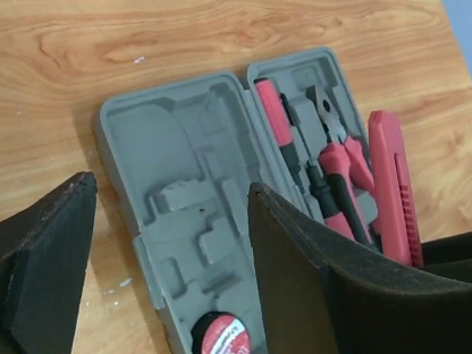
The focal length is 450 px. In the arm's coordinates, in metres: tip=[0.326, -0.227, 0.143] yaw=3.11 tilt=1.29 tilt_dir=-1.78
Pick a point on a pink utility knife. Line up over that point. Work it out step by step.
Pink utility knife: pixel (396, 225)
Where the gripper would land: (53, 233)
Gap right in the picture ≈ 0.167 m
Gap up in the picture ≈ 0.008 m
Picture right, in the arm's axes = (cos(yaw), sin(yaw)) = (cos(3.11), sin(3.11)) = (-1.000, 0.032)
Picture up, in the arm's axes = (-sin(yaw), cos(yaw)) = (-0.032, -1.000)
Move = gap right × picture right + gap up × picture up = 0.167 × (-1.000, 0.032) + 0.008 × (-0.032, -1.000) = (-0.167, -0.003) m
New position = tip + move = (0.326, -0.227) + (-0.167, -0.003) = (0.159, -0.230) m
Distance to move = √((-0.167)² + (-0.003)²) = 0.167 m
Lined up to begin with (within 0.02 m)? 0.167 ≥ 0.02, so no
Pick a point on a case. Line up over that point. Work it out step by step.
Case: pixel (184, 145)
Where the gripper would land: (53, 233)
Gap right in the picture ≈ 0.084 m
Gap up in the picture ≈ 0.069 m
Picture right, in the arm's axes = (cos(yaw), sin(yaw)) = (cos(3.11), sin(3.11)) = (-1.000, 0.032)
Picture up, in the arm's axes = (-sin(yaw), cos(yaw)) = (-0.032, -1.000)
Move = gap right × picture right + gap up × picture up = 0.084 × (-1.000, 0.032) + 0.069 × (-0.032, -1.000) = (-0.086, -0.066) m
New position = tip + move = (0.326, -0.227) + (-0.086, -0.066) = (0.240, -0.293) m
Distance to move = √((-0.086)² + (-0.066)²) = 0.108 m
Lined up to begin with (within 0.02 m)? 0.108 ≥ 0.02, so no
